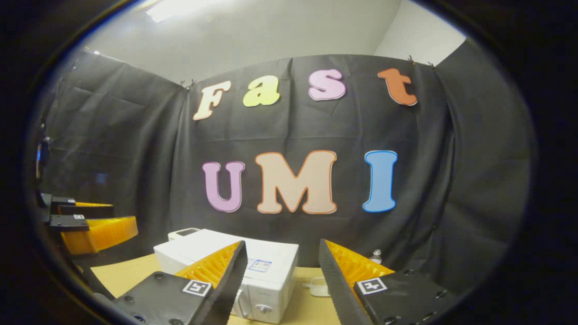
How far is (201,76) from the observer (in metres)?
1.093

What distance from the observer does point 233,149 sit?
0.813 metres

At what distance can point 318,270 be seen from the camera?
2.044ft

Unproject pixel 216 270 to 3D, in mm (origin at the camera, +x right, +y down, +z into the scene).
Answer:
(-49, 83, 83)

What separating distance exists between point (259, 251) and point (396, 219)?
1.925 ft

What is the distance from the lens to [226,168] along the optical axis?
2.653 feet

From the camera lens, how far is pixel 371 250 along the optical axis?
60.2 centimetres

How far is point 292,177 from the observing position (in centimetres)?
72.0

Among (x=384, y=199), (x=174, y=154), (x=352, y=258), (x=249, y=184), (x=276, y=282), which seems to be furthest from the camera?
(x=174, y=154)

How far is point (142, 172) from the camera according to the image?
822 millimetres

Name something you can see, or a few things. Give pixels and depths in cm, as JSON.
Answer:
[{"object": "microwave", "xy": [261, 283], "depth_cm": 27.4}]

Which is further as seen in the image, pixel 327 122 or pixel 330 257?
pixel 327 122

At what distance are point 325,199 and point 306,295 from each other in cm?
45.9

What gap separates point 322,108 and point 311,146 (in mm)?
212

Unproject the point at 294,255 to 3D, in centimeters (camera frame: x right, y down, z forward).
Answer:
(2.0, 31.0, 42.4)

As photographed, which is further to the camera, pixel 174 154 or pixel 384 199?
pixel 174 154

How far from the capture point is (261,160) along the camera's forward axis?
76.5 cm

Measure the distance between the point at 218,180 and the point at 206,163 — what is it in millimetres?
138
